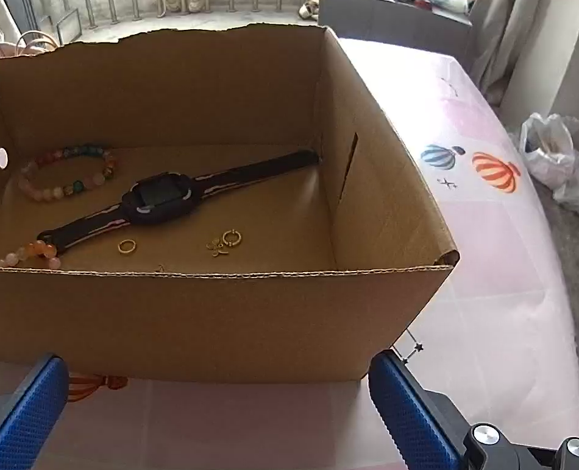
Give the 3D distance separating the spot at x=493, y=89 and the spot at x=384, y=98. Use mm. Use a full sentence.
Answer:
The Euclidean distance from the spot at x=493, y=89 to the spot at x=384, y=98 measures 1332 millimetres.
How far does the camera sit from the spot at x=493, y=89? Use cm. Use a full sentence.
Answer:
The camera sees the spot at x=493, y=89 at a depth of 136.1 centimetres.
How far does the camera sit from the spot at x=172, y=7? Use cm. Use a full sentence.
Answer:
The camera is separated from the spot at x=172, y=7 by 186.3 centimetres.
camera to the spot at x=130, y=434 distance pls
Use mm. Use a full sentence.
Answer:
In this image, the depth of the spot at x=130, y=434 is roughly 158 millimetres.
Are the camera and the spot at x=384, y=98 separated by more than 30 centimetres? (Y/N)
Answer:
Y
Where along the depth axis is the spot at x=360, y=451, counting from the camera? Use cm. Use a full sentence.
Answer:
The spot at x=360, y=451 sits 16.7 centimetres from the camera.
